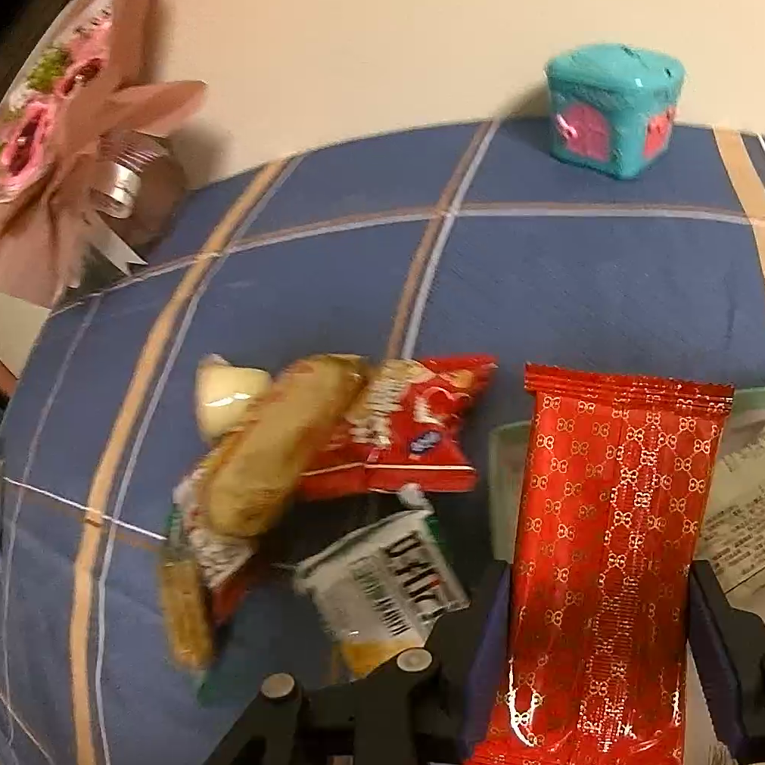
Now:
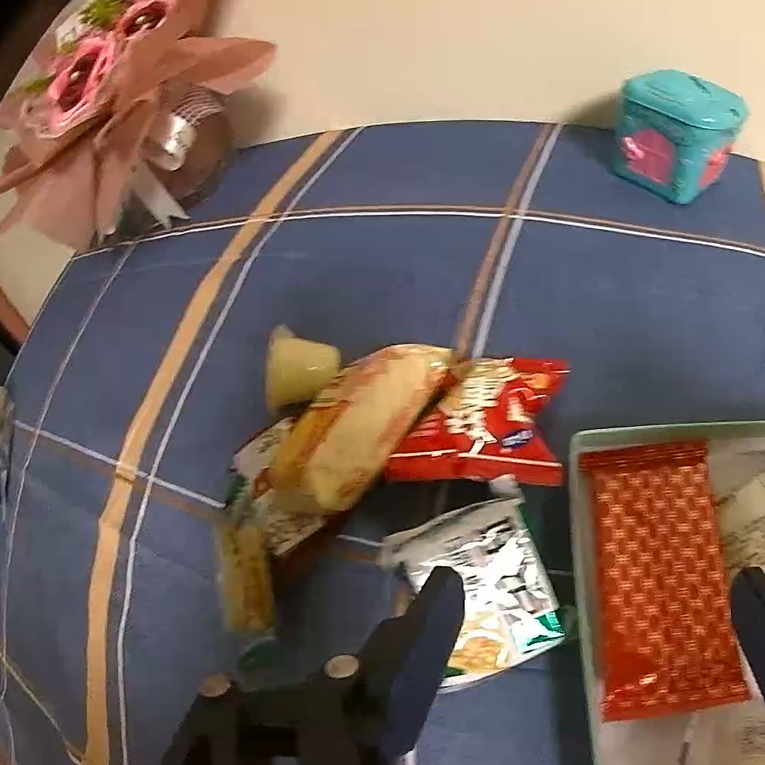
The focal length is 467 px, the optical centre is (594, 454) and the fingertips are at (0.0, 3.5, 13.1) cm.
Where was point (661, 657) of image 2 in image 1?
[608, 676]
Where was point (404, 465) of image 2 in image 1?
[318, 483]
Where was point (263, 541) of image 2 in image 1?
[198, 574]
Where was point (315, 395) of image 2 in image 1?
[239, 420]
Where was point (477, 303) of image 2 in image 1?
[406, 307]
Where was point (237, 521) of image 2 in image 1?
[174, 555]
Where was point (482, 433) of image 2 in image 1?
[388, 441]
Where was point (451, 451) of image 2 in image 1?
[358, 463]
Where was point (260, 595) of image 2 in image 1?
[193, 629]
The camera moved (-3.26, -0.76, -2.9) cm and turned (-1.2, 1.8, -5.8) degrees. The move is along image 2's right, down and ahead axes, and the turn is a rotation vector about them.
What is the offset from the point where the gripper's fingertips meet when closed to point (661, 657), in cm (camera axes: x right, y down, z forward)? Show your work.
Match in image 1: (608, 676)
Lens distortion: significant, but it mostly cancels in the depth
Without the rotation = (608, 676) rotated by (1.2, -1.8, 5.8) degrees = (571, 664)
Parallax in x = 571 - 661 = -90 px
Pixels from centre = 571 - 594 = -23 px
Depth = (focal length * move right - pixels from centre * move ahead) / parallax = (467 * (-3.26) - (-23) * (-2.9)) / (-90) = (-1522.42 - 66.7) / (-90) = -1589.12 / (-90) = 17.7 cm
Right of the camera ~ 2.8 cm
Down from the camera ~ 8.3 cm
From the fingertips = (right, down, depth) - fingertips = (2.8, 8.3, 17.7) - (0.0, 3.5, 13.1) = (2.8, 4.8, 4.6) cm
Between the fingers? no
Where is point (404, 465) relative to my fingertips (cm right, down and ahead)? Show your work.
Match in image 1: (318, 483)
Lens distortion: too large to triangulate
Depth by eye ~ 17.8 cm
Right of the camera ~ -7.7 cm
Down from the camera ~ 0.5 cm
From the fingertips = (right, down, depth) - fingertips = (-7.7, 0.5, 17.8) - (0.0, 3.5, 13.1) = (-7.7, -3.0, 4.7) cm
Between the fingers? no
